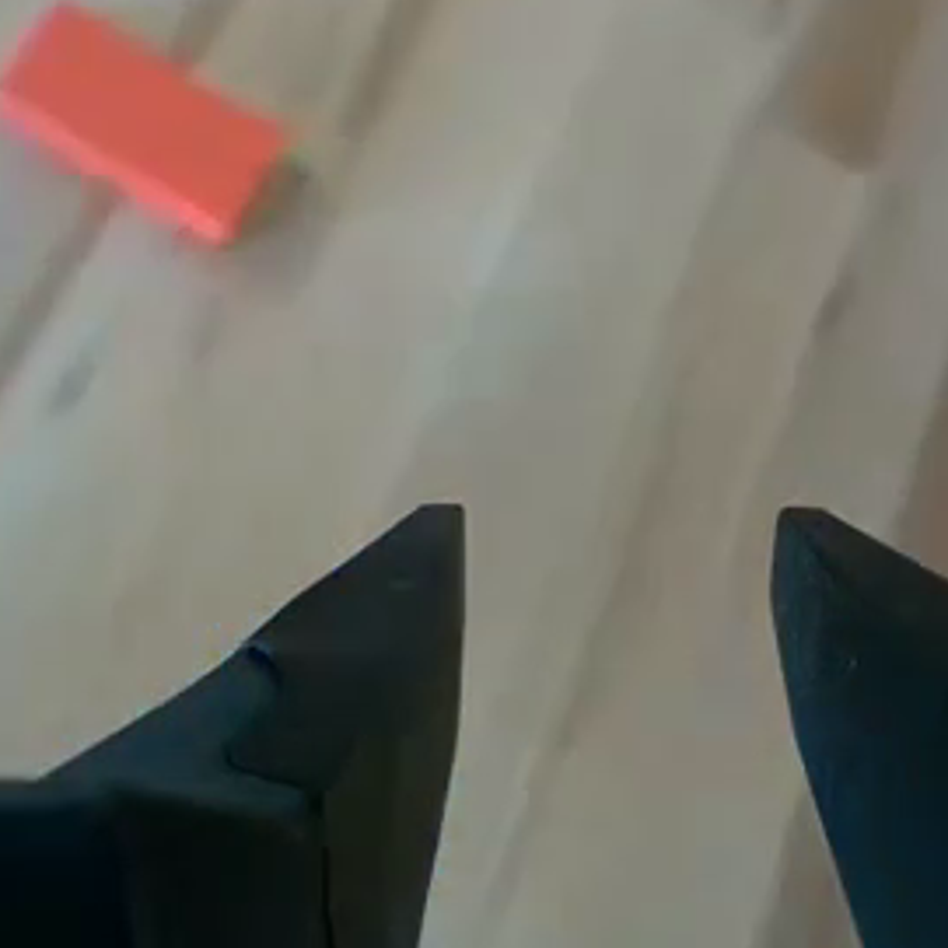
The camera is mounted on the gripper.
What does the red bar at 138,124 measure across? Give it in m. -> That'd be about 0.033 m.
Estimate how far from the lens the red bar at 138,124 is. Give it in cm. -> Around 26.0 cm.
